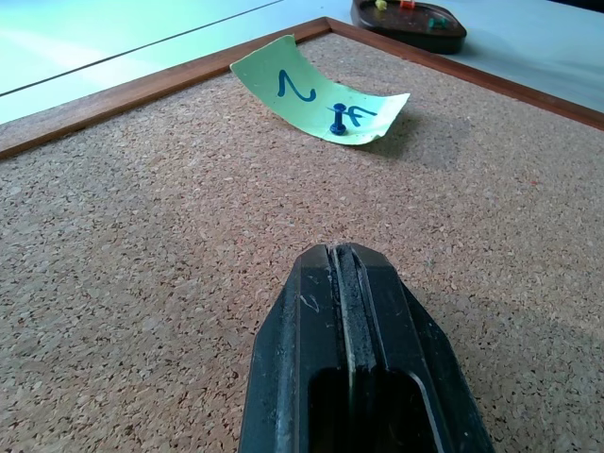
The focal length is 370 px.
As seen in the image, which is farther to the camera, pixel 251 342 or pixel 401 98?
pixel 401 98

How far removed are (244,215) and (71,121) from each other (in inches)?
3.40

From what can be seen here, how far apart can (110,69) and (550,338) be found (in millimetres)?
250

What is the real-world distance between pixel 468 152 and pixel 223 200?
113 millimetres

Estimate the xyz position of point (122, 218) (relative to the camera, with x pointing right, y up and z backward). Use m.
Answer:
(-0.057, 0.004, -0.119)

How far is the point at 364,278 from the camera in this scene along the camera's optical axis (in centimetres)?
7.9

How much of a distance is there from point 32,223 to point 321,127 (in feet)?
0.381

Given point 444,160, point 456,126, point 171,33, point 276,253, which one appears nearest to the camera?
point 276,253

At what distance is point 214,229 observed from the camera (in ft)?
0.393

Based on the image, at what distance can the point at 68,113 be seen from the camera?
15.2cm

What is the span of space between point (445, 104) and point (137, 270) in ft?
0.579

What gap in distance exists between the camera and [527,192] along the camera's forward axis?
152 millimetres

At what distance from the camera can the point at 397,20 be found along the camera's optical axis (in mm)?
305

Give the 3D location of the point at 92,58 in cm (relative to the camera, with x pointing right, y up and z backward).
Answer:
(-12.9, 10.6, -22.6)

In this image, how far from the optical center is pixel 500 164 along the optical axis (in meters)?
0.164

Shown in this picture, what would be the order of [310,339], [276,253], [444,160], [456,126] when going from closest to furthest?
1. [310,339]
2. [276,253]
3. [444,160]
4. [456,126]

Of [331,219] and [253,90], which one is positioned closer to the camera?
[331,219]

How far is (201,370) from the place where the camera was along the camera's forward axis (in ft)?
0.290

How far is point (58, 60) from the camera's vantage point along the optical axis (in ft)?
0.717

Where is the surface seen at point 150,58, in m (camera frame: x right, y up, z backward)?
(-0.095, 0.109, -0.233)

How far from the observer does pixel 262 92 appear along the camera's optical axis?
17.0 centimetres

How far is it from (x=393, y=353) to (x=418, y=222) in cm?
8.0
